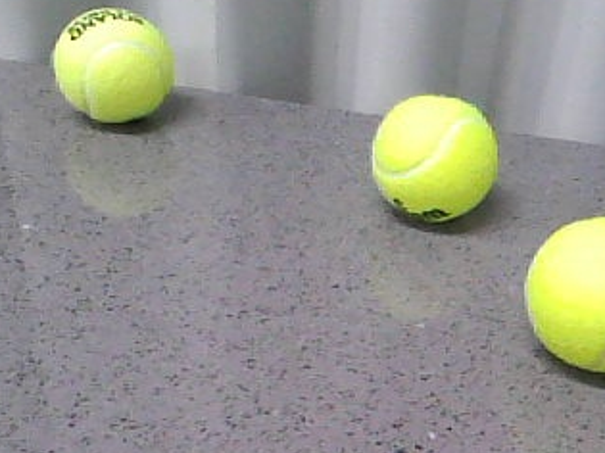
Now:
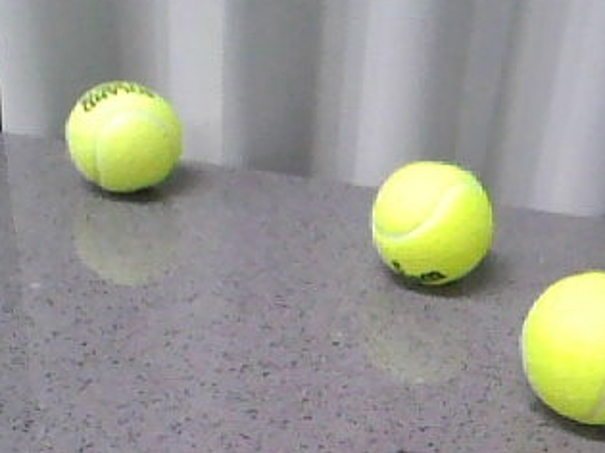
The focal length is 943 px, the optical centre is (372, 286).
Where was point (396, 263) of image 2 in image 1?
[397, 201]
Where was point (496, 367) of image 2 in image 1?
[499, 310]
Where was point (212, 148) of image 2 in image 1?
[206, 73]
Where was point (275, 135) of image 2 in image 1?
[272, 59]
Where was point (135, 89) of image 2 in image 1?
[123, 15]
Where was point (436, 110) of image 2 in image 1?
[440, 32]
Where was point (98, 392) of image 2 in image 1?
[93, 342]
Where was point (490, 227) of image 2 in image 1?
[494, 163]
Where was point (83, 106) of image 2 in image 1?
[70, 34]
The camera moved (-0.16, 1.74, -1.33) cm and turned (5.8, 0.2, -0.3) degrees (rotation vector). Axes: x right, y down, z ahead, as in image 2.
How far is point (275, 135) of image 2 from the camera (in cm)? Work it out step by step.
In image 1: (272, 59)
Lens distortion: small
With the camera's turn undone = (272, 59) rotated by (-5.8, -0.2, 0.3) degrees = (272, 157)
Shift in y = 157 - 135 = 22 px
Pixels from centre = 157 - 286 = -129 px
Depth = (focal length * move down - pixels from centre * move ahead) / shift = (943 * 1.74 - (-129) * (-1.33)) / 22 = (1640.82 - 171.57) / 22 = 1469.25 / 22 = 66.8 cm
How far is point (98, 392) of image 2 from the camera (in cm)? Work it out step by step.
In image 1: (93, 342)
Lens distortion: small
With the camera's turn undone = (93, 342) rotated by (-5.8, -0.2, 0.3) degrees = (86, 437)
Shift in y = 437 - 392 = 45 px
Pixels from centre = 437 - 286 = 151 px
Depth = (focal length * move down - pixels from centre * move ahead) / shift = (943 * 1.74 - 151 * (-1.33)) / 45 = (1640.82 - (-200.83)) / 45 = 1841.65 / 45 = 40.9 cm
